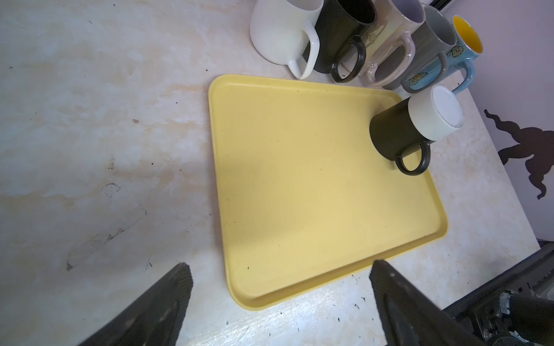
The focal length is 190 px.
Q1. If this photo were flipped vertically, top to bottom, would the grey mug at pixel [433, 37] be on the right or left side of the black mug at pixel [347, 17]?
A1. Right.

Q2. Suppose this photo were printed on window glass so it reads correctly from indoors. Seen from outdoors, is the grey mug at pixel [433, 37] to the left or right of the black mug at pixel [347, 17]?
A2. Left.

